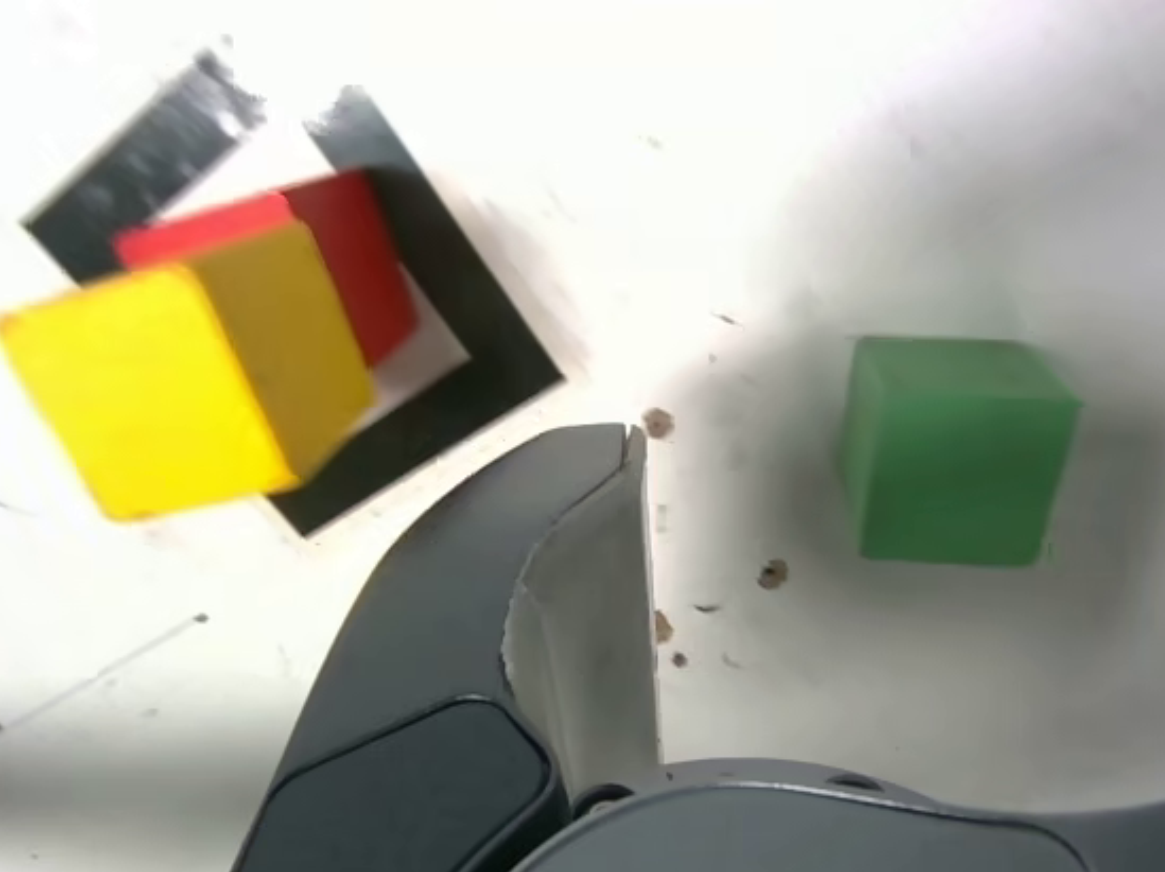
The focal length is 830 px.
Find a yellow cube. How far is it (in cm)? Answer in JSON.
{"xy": [200, 380], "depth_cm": 13.4}
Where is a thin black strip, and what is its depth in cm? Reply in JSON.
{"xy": [200, 117], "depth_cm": 19.3}
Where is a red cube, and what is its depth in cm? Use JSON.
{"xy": [336, 206], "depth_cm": 17.8}
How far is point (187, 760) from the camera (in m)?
0.300
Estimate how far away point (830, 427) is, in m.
0.213
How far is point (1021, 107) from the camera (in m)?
0.175
